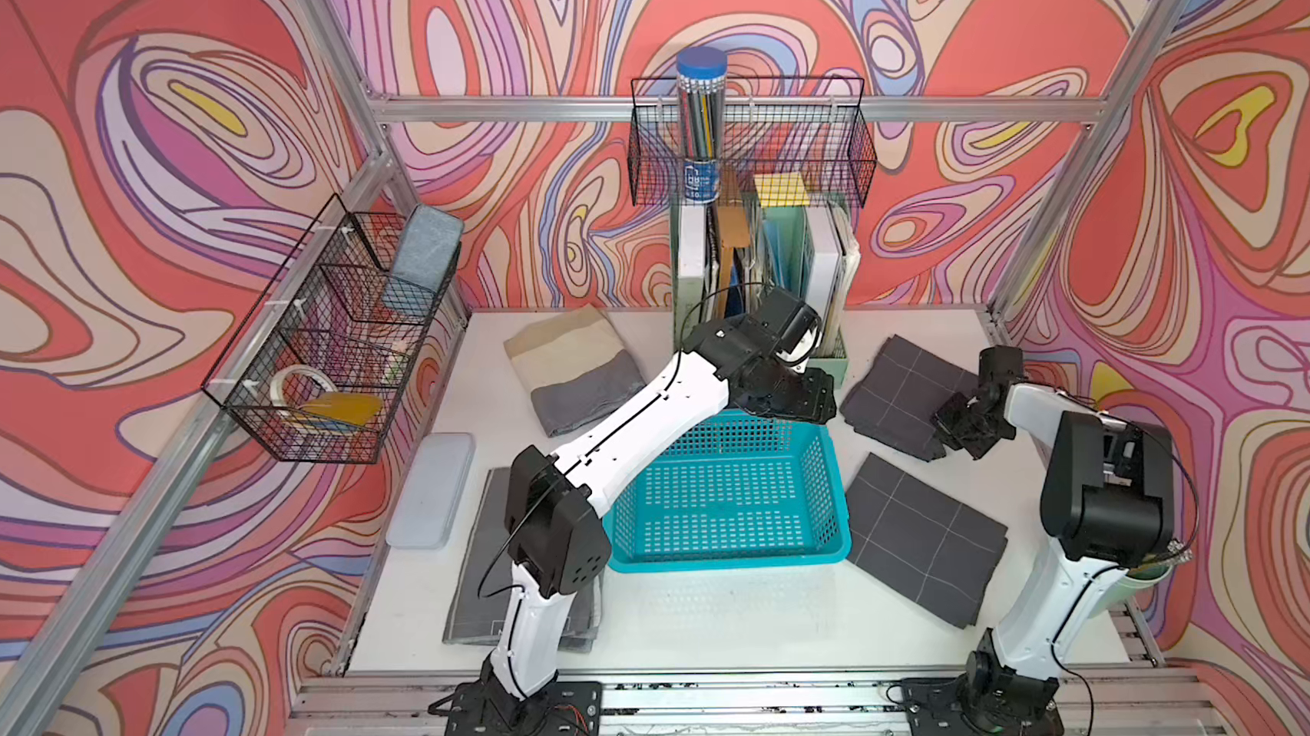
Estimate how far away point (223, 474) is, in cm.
65.9
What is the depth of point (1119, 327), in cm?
90.8
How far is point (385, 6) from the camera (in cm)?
80.7
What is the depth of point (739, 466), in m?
0.99
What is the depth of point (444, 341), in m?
1.22
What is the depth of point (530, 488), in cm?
49.8
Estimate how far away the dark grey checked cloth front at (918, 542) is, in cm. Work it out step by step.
Real span ≈ 17.9 cm
Opposite edges: (893, 589), (944, 495)
Span in the image = sqrt((944 - 893)^2 + (589 - 495)^2) = 107 px
Focal length ≈ 560 px
Depth = focal length * real span / span in the image = 560 * 17.9 / 107 = 93.7 cm
